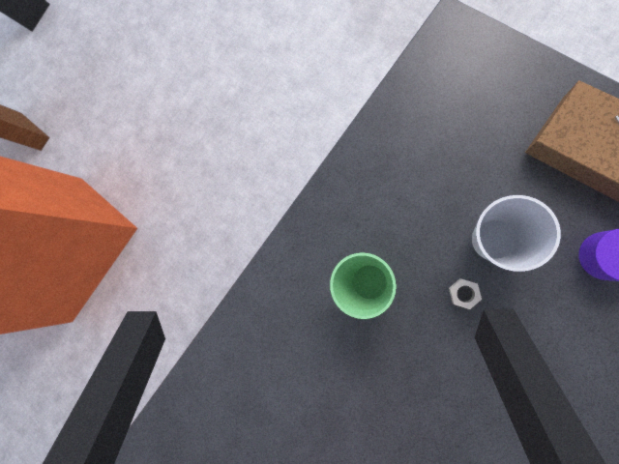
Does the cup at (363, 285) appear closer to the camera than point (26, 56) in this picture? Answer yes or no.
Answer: Yes
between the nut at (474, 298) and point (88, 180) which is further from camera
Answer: Point (88, 180)
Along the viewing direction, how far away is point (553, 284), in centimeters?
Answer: 45.2cm
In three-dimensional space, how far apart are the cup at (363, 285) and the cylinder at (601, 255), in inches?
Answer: 10.3in
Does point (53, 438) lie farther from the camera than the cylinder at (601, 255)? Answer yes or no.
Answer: Yes
